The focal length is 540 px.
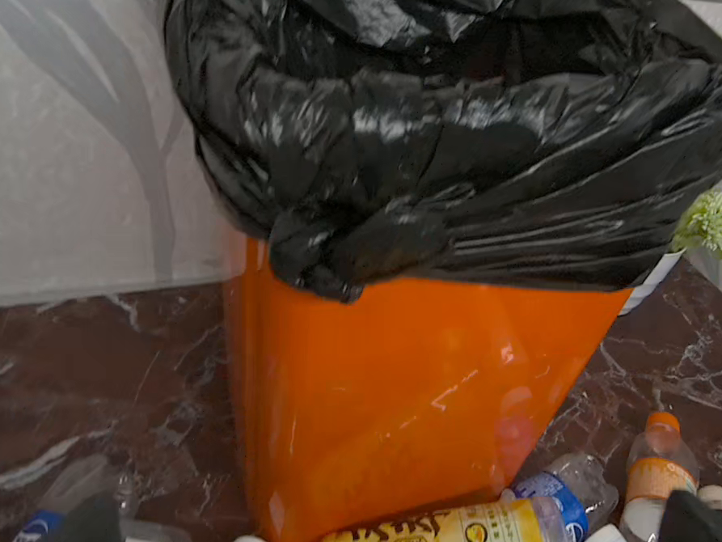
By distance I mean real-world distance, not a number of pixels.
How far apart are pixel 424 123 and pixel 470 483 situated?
0.35m

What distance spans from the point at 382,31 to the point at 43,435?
1.423 feet

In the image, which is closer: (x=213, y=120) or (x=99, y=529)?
(x=99, y=529)

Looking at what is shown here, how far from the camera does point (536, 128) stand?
0.20 meters

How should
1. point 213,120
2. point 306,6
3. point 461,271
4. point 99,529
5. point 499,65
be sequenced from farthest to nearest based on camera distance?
point 499,65 > point 306,6 > point 461,271 > point 213,120 > point 99,529

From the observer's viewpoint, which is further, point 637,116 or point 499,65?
point 499,65

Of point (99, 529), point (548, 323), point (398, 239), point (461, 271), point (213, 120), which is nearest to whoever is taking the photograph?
point (99, 529)

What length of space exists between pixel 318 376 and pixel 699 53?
28.5 cm

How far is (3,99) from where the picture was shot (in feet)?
1.63

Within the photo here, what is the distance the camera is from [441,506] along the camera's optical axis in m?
0.47

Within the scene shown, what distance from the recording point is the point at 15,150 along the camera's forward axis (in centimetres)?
52.9

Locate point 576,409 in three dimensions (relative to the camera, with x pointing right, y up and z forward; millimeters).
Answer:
(238, -139, 602)

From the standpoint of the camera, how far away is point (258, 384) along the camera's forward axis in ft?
1.09

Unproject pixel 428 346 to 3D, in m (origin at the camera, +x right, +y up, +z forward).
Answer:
(0.039, -0.038, 0.309)

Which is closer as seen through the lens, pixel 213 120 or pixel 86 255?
pixel 213 120

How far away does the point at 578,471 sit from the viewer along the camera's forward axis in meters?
0.49

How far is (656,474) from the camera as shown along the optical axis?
1.596ft

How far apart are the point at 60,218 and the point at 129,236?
0.229 feet

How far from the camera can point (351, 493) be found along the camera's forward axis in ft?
1.30

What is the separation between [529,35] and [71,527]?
439 millimetres

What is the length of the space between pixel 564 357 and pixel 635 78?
0.20 metres

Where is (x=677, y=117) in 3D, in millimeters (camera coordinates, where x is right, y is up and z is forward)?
(134, 61, 218)

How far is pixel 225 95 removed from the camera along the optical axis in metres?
0.19
